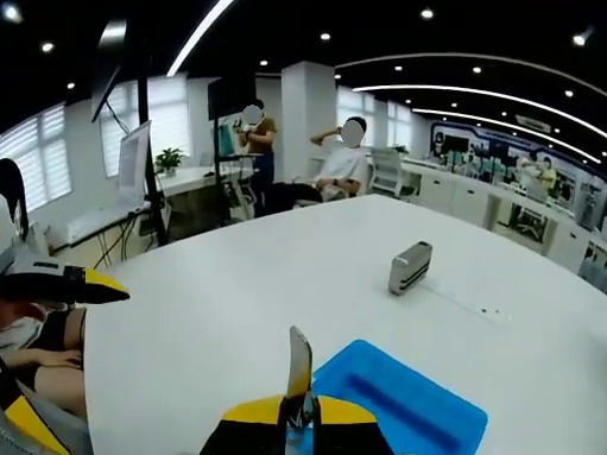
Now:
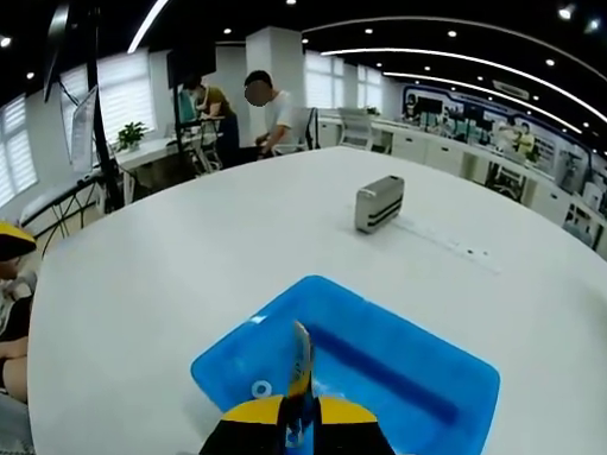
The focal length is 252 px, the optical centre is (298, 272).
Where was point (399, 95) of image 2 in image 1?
[427, 132]
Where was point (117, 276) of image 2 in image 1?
[177, 316]
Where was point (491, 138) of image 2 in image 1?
[515, 175]
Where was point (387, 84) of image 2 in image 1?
[416, 121]
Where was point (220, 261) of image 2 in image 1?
[275, 315]
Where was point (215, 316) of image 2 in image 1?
[275, 363]
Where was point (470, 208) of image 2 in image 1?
[490, 264]
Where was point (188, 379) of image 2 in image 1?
hidden
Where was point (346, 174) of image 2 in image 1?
[380, 228]
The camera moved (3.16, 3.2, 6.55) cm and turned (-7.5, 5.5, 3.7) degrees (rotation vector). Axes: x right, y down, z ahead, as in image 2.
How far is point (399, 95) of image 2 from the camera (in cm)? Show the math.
Same point in image 1: (427, 132)
Lens distortion: too large to triangulate
Depth ≈ 478.5 cm
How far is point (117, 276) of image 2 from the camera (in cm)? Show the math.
Same point in image 1: (177, 316)
Lens distortion: too large to triangulate
Depth ≈ 29.4 cm
